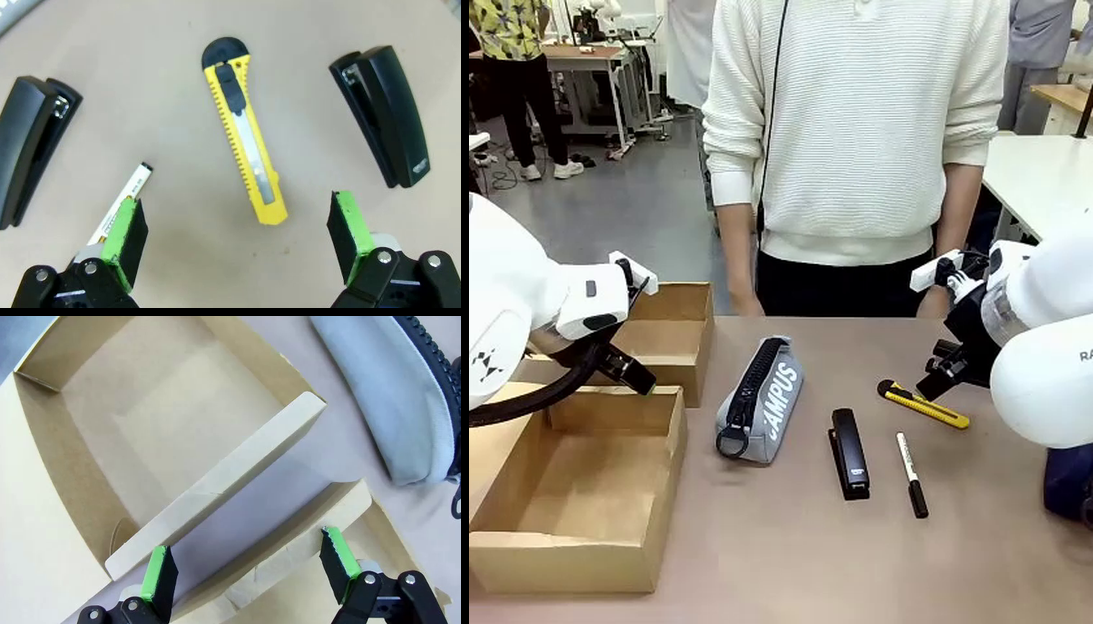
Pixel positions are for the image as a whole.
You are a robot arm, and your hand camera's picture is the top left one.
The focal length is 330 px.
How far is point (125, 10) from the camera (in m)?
0.248
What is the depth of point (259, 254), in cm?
24.3
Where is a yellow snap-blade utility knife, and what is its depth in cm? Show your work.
Location: (244, 134)
Edge pixels: (220, 38), (265, 224)
Span in pixels = sqrt((265 - 220)^2 + (224 - 38)^2) = 191 px
True span ≈ 14.5 cm
Distance from the camera = focal length * true span / span in pixels = 330 * 14.5 / 191 = 25.1 cm
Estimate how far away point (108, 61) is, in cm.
24.3
